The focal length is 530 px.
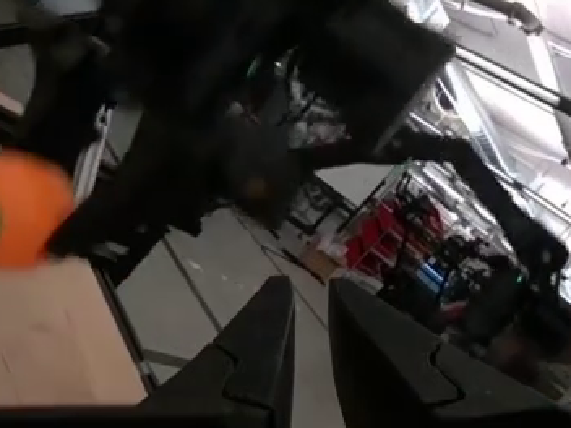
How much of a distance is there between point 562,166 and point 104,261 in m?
5.310

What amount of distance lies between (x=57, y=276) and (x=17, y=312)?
0.095 m

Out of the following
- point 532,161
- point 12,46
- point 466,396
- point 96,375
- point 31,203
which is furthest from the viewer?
point 532,161

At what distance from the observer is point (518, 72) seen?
4.696 metres

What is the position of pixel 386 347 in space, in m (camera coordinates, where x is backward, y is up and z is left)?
(-0.075, -0.019, -0.014)

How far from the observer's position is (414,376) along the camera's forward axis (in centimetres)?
6.6

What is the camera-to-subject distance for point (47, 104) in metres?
0.263

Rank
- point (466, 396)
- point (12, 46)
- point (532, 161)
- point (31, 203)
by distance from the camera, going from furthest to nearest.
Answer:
1. point (532, 161)
2. point (12, 46)
3. point (31, 203)
4. point (466, 396)

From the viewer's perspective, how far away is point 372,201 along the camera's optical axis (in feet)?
15.103

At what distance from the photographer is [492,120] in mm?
5216

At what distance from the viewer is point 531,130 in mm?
5038

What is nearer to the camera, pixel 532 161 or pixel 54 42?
pixel 54 42

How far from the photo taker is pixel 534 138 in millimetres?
5049

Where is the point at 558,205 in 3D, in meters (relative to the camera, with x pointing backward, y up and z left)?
(-5.066, 0.084, -2.590)

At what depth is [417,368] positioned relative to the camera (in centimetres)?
6.9

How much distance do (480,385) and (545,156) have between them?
5.573 metres

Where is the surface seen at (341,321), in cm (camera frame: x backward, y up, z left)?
(-9.4, -1.9, -1.0)

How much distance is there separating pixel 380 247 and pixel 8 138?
4.077 metres

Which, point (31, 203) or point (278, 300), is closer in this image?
point (278, 300)

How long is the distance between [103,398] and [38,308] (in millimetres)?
95

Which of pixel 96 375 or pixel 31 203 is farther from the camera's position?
pixel 96 375

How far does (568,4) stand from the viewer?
12.806 feet

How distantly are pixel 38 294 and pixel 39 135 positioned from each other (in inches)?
8.19
